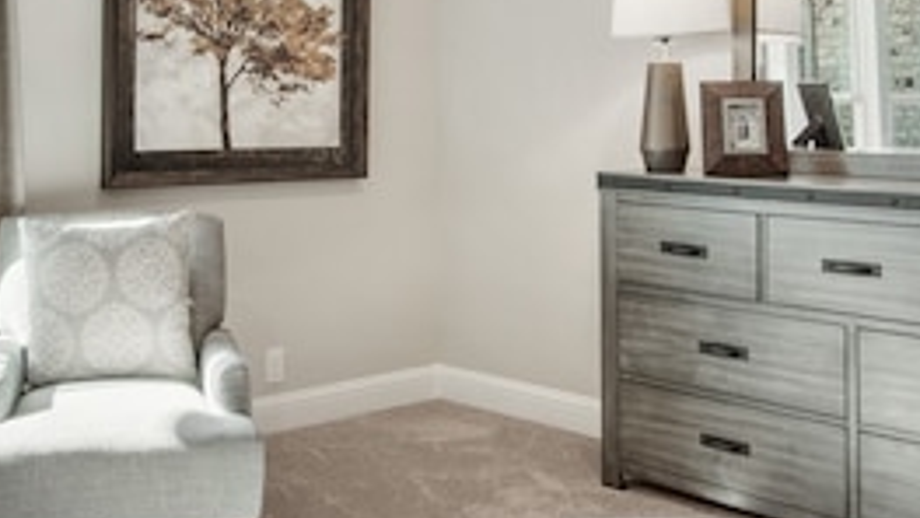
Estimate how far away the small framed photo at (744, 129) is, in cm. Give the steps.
Edges: (744, 80), (744, 178)
Physical size ≈ 29.1 cm
Size in the image = 178 - 80 = 98 px
Focal length ≈ 1320 px
Depth = focal length * physical size / size in the image = 1320 * 29.1 / 98 = 392.0 cm
